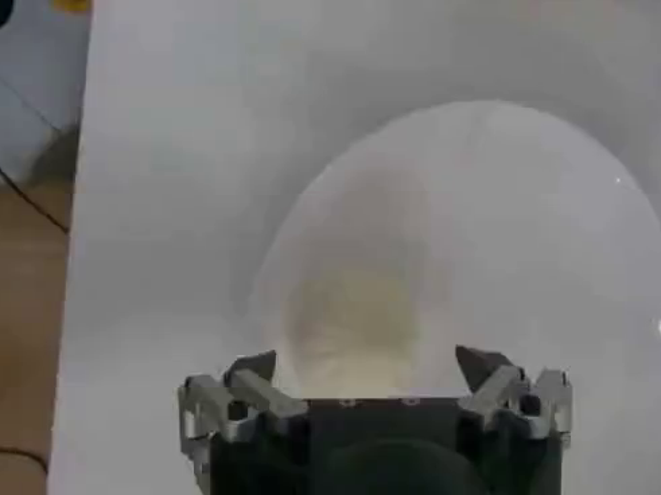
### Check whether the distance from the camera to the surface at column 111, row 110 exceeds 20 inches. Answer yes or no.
no

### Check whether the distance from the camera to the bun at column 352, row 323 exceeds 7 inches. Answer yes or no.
yes

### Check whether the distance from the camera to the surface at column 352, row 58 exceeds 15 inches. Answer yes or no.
no

